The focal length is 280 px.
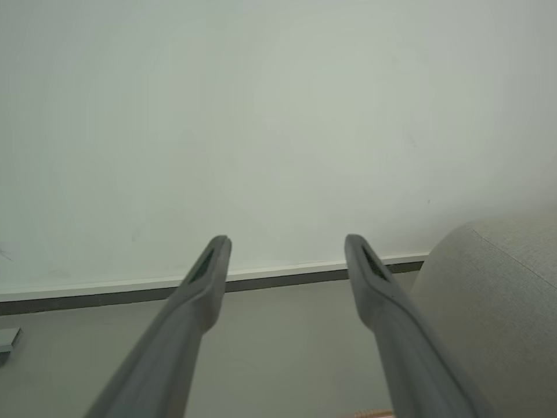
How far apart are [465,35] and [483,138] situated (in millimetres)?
267

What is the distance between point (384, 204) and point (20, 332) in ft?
2.773

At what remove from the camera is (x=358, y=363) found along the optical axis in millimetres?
600

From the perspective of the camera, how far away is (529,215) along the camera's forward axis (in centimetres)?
54.1

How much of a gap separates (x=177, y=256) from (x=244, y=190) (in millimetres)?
226

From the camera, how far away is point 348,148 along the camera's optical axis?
25.26 inches

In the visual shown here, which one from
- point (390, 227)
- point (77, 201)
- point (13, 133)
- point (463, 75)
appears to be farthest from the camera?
point (390, 227)

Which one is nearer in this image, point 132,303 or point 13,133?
point 13,133

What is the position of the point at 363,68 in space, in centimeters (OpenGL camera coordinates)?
(16.9, 27.8, -56.6)

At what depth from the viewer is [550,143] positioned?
0.783m

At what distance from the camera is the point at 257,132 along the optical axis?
57.4cm

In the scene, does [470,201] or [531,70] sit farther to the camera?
[470,201]

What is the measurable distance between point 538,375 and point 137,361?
548 mm

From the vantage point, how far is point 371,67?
568 millimetres

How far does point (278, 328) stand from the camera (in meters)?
0.661

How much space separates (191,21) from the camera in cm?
46.3

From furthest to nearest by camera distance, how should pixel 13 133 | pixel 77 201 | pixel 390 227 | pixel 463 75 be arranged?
1. pixel 390 227
2. pixel 463 75
3. pixel 77 201
4. pixel 13 133

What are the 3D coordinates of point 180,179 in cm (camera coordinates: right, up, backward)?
(-19.9, 5.9, -57.9)

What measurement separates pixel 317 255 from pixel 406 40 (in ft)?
1.738

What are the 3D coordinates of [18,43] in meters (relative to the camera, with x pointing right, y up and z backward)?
(-0.395, 0.252, -0.418)

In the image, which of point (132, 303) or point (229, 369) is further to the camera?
point (132, 303)

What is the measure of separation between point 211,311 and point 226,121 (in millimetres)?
511

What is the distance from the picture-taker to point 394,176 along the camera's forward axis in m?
0.710
